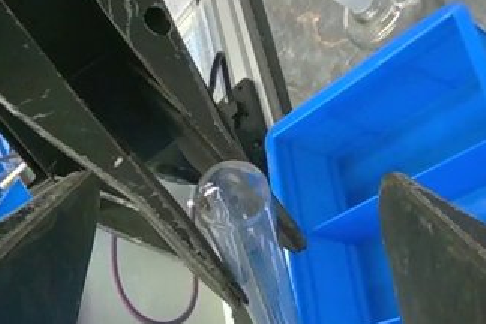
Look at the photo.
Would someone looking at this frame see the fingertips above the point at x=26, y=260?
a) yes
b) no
a
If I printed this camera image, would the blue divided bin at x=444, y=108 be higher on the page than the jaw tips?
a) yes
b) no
a
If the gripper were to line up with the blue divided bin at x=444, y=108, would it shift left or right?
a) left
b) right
b
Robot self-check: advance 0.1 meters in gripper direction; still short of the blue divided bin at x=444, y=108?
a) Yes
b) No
a
